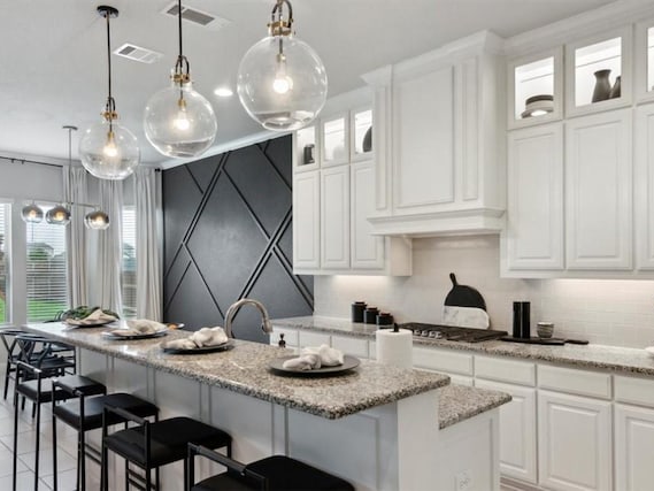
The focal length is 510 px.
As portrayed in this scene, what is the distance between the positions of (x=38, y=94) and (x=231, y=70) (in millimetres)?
1910

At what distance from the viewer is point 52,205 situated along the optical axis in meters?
7.39

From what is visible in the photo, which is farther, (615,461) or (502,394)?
(615,461)

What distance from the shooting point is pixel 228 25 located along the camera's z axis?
324cm

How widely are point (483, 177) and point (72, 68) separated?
10.4 feet

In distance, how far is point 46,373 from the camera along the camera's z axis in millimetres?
4992

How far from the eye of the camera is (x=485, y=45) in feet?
11.1

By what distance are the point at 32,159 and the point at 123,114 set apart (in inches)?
113

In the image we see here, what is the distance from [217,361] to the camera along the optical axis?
2124 mm

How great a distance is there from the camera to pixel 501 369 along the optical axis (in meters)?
3.21

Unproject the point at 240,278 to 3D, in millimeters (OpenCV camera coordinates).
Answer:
(-1053, 408, 6276)

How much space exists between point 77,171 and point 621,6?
6.96 m

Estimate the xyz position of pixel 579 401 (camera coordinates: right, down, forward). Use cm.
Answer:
(142, 88, 287)

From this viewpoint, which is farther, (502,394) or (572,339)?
(572,339)

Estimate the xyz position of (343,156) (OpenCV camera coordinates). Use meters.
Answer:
(0.15, -0.80, 4.65)

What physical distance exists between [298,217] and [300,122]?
3116 mm

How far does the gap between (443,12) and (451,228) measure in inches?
56.0

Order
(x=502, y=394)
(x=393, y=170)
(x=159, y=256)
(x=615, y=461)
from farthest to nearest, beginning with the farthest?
1. (x=159, y=256)
2. (x=393, y=170)
3. (x=615, y=461)
4. (x=502, y=394)

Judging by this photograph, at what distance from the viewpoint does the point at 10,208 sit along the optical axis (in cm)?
703

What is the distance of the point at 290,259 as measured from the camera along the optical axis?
18.4ft

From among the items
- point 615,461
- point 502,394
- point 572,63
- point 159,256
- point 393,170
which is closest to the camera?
point 502,394

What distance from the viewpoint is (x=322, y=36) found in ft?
11.2

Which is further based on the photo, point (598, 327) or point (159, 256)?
point (159, 256)
